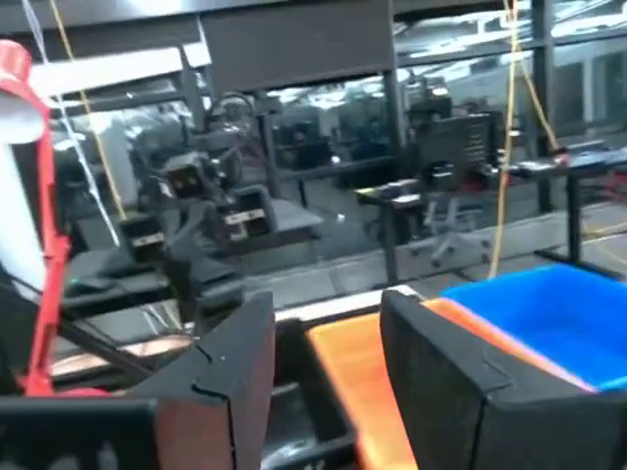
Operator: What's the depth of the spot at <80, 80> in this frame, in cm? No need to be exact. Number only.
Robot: 336
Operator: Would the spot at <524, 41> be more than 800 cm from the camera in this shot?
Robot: no
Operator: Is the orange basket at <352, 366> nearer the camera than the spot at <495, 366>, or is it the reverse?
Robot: spot at <495, 366>
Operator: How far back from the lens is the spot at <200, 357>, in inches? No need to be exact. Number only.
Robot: 3
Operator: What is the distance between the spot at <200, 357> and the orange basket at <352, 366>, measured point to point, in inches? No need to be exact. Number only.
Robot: 11
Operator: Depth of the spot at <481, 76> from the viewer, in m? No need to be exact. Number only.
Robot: 4.02
